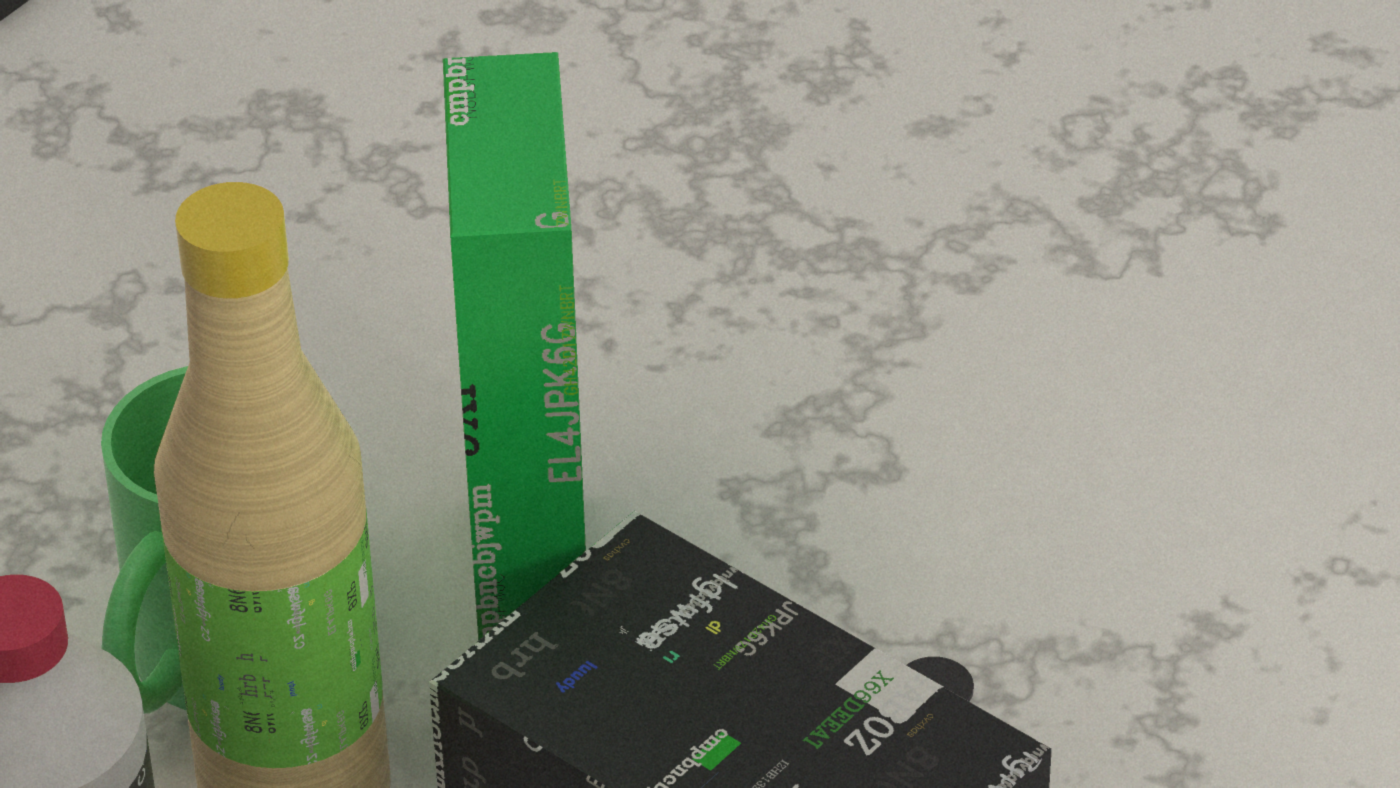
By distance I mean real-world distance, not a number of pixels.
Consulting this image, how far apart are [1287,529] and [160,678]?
1.225 ft

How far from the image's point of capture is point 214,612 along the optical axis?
4.103 ft

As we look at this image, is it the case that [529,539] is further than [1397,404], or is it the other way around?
[1397,404]

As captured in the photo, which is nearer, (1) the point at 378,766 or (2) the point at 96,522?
(1) the point at 378,766

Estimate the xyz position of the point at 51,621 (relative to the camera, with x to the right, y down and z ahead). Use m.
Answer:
(-0.181, 0.063, 1.198)

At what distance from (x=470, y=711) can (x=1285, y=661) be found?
271 mm

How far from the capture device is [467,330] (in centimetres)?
127.2

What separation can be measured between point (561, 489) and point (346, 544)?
0.094 metres

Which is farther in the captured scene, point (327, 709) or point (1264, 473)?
point (1264, 473)

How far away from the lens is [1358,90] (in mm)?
1589

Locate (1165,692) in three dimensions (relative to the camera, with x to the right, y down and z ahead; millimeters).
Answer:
(148, 95, 1364)

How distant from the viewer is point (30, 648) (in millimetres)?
1192

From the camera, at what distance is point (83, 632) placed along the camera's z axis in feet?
4.561

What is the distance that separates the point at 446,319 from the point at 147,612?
0.203 meters

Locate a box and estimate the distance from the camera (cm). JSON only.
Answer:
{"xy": [514, 323], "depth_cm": 127.2}

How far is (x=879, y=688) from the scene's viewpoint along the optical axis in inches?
50.61

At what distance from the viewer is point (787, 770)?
1262 mm

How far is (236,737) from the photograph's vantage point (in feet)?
4.215
